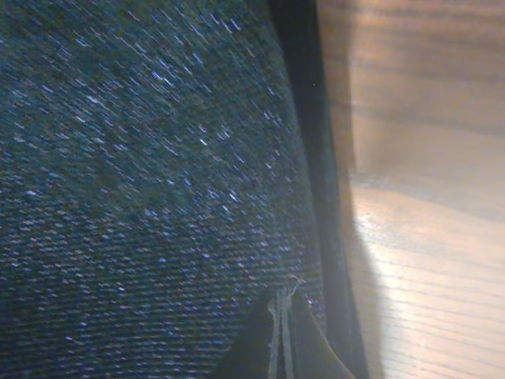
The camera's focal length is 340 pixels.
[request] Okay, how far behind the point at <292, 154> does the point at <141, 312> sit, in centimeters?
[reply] It's 2.8cm deeper.
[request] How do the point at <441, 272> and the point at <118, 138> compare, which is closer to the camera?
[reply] The point at <441, 272> sits closer.
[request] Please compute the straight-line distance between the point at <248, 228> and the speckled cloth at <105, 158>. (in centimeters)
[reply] It's about 7.2cm.
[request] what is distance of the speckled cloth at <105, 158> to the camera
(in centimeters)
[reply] 15.9cm from the camera.
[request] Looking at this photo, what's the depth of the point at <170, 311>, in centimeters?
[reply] Somewhere near 16.2cm.
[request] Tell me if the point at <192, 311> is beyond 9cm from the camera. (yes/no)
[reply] yes
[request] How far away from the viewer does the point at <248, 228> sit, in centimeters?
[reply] Somewhere near 14.7cm.
